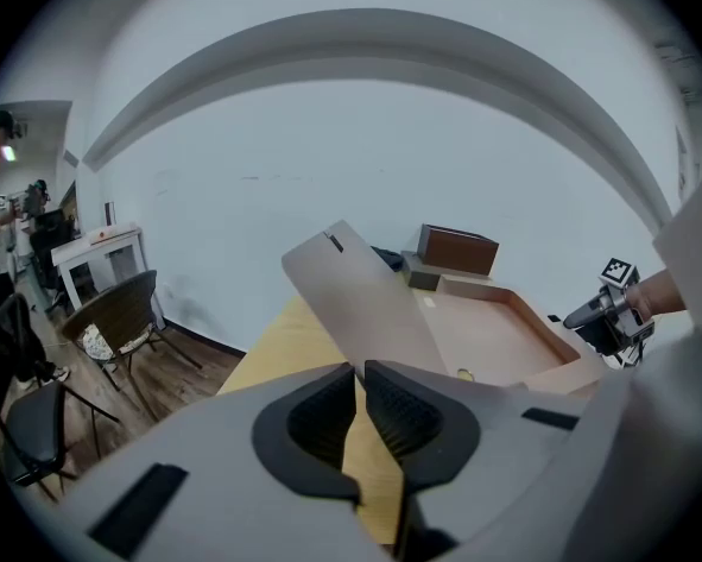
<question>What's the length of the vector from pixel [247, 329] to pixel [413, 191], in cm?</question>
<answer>99.4 centimeters</answer>
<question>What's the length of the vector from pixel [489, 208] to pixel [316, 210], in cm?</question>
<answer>58.5 centimeters</answer>
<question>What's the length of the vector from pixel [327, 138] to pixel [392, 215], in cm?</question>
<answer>32.8 centimeters</answer>
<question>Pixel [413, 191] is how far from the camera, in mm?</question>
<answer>502 millimeters</answer>
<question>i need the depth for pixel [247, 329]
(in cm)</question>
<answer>87.3 centimeters</answer>
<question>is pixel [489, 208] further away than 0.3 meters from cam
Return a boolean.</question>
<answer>True</answer>
